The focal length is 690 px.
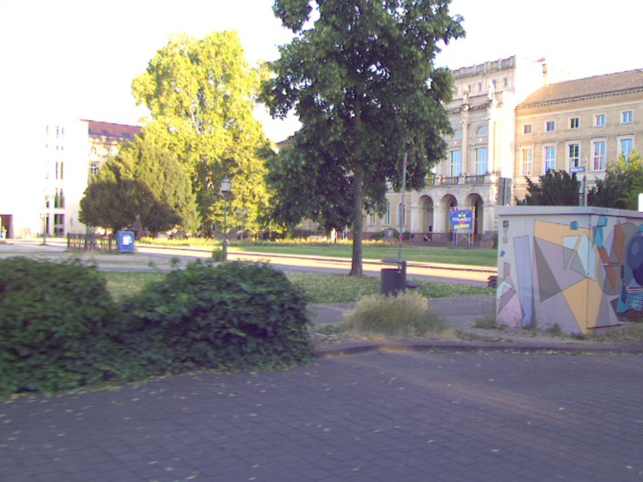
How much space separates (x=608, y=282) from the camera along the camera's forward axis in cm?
945

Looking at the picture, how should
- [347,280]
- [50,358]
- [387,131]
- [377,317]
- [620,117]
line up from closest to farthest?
[50,358], [377,317], [347,280], [387,131], [620,117]

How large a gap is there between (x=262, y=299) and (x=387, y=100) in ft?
37.2

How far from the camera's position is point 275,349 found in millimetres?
7373

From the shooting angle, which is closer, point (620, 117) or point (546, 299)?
point (546, 299)

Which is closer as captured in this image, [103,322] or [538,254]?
[103,322]

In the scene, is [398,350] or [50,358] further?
[398,350]

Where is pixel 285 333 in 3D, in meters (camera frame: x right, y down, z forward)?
(-0.39, 0.97, 7.53)

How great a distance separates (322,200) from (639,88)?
226 feet

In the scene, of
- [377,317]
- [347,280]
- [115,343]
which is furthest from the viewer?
[347,280]

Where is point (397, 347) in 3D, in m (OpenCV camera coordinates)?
(0.92, 1.24, 8.42)

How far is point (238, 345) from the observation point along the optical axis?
722cm

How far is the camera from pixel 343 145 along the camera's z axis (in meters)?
18.8

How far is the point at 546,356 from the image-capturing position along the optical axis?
788 centimetres

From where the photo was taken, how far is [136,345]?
6.76 meters

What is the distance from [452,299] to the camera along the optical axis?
13.8 m

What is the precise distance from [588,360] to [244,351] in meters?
3.86

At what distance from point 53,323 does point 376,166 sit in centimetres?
1353

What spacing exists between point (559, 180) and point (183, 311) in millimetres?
36416

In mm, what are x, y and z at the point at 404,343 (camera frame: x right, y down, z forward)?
(1020, 1203, 8465)

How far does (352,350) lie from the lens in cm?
800

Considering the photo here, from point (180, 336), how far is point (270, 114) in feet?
38.2

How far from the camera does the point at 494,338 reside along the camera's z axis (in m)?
8.69
